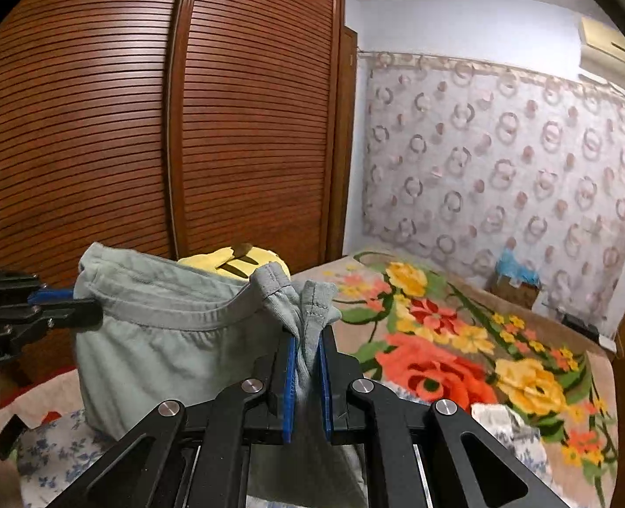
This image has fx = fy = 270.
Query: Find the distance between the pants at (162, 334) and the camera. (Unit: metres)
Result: 0.152 m
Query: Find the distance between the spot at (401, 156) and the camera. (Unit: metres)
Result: 1.813 m
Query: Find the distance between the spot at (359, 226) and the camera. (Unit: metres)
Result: 2.207 m
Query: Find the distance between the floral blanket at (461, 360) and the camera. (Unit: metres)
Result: 0.666 m
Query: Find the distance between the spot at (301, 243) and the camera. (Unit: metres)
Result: 1.170 m
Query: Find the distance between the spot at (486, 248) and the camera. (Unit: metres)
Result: 1.542 m
